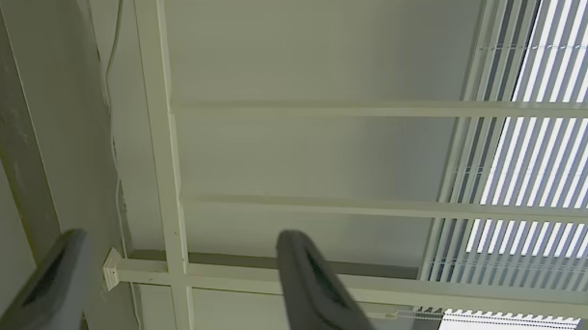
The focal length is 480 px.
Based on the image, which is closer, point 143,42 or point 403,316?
point 143,42

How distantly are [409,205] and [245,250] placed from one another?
438mm

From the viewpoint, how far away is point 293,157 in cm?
109.6

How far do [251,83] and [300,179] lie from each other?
0.835 ft

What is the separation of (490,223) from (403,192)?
0.609 feet

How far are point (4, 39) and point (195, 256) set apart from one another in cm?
73.9

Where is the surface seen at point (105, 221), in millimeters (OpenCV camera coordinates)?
(-388, 114, 929)

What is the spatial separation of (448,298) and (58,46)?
0.852m

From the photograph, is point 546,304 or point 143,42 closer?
point 143,42

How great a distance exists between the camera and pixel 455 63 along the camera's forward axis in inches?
39.50

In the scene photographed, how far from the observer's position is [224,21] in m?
0.947

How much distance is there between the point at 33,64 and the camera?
2.107ft

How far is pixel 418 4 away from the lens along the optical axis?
94.9cm

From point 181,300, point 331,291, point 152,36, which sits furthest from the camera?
point 181,300

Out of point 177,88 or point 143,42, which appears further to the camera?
point 177,88

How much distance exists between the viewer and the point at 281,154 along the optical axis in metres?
1.091

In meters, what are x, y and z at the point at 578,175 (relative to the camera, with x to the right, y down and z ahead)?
(0.503, 0.023, 0.997)

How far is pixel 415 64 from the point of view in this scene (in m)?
1.002

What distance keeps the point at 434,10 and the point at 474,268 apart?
516 millimetres

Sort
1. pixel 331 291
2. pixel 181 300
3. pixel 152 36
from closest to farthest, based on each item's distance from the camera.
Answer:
pixel 331 291 < pixel 152 36 < pixel 181 300

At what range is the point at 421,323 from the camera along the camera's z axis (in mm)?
1125

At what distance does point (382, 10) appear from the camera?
3.120 ft

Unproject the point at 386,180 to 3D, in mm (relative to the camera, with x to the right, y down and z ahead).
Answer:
(195, 38, 1124)
